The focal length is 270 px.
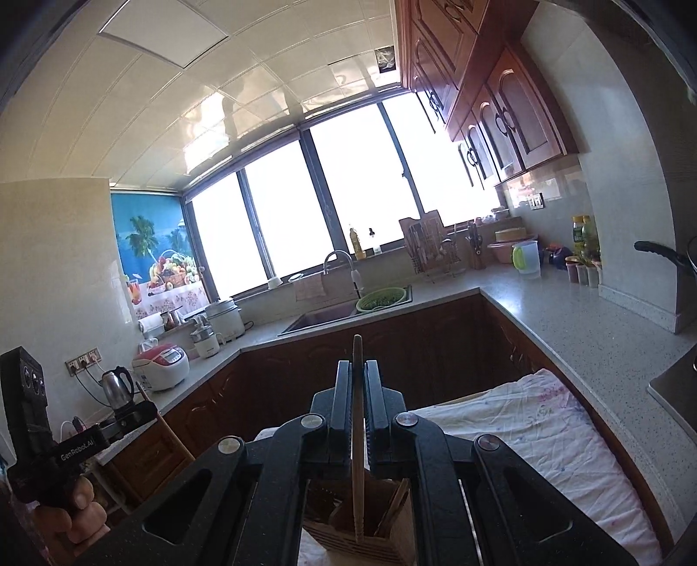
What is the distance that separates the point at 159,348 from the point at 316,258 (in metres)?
1.36

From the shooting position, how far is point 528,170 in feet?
2.62

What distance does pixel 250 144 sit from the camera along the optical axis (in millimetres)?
1952

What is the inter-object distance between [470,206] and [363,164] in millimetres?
873

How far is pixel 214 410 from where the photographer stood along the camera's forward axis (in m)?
1.21

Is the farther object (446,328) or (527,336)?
(446,328)

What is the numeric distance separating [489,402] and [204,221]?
2630 millimetres

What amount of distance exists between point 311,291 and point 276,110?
4.665 feet

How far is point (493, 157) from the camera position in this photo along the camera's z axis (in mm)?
1044

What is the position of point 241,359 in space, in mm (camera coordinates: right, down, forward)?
(-705, 381, 1544)

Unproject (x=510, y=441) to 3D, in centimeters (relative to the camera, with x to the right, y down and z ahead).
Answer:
(28.5, 26.1, 37.8)

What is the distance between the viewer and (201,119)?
4.086 ft

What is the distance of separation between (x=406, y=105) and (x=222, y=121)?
1.40 metres

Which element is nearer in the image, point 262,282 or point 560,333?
point 560,333

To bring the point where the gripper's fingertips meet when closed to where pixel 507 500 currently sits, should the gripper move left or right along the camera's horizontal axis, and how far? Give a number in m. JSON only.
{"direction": "right", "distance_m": 0.035}

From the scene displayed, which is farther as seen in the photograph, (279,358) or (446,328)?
(279,358)

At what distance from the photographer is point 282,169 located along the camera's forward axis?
201.0cm

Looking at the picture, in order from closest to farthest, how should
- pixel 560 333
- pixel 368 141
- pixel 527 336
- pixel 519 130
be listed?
pixel 560 333 < pixel 527 336 < pixel 519 130 < pixel 368 141

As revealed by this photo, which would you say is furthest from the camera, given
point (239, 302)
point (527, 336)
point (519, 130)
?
point (239, 302)

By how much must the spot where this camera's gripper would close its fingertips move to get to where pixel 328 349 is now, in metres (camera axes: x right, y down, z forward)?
(-0.141, 0.241, 1.311)

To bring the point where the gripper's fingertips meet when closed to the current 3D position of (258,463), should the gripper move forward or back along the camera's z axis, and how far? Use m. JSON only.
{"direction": "back", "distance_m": 0.068}

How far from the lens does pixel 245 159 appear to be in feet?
6.52

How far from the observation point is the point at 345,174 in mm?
1928

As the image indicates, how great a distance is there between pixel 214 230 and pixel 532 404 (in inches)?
102.35

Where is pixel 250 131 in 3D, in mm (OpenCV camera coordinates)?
(-843, -1357, 1755)

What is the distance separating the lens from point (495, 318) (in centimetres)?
103.2

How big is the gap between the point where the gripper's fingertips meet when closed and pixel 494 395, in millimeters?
533
